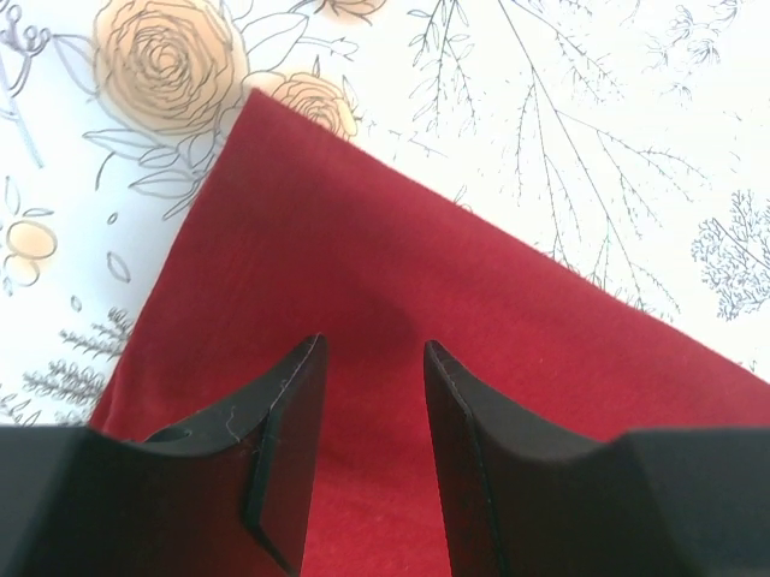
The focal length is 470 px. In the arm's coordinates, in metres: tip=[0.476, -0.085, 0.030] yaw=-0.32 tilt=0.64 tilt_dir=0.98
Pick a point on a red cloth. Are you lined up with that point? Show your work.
Red cloth: at (306, 239)
Going straight down, the gripper lands at: (364, 337)
Gap right in the image ≈ -0.019 m
Gap up in the image ≈ 0.034 m
Image right, in the arm's axes = (cos(yaw), sin(yaw)) = (cos(-0.32), sin(-0.32)) = (0.949, -0.315)
Image up, in the arm's axes = (-sin(yaw), cos(yaw)) = (0.315, 0.949)
Move = gap right × image right + gap up × image up = -0.019 × (0.949, -0.315) + 0.034 × (0.315, 0.949) = (-0.007, 0.038) m
New position = tip + move = (0.476, -0.085) + (-0.007, 0.038) = (0.469, -0.047) m
Length of the move = √((-0.007)² + 0.038²) = 0.039 m
Lined up (within 0.02 m)? 0.039 ≥ 0.02, so no
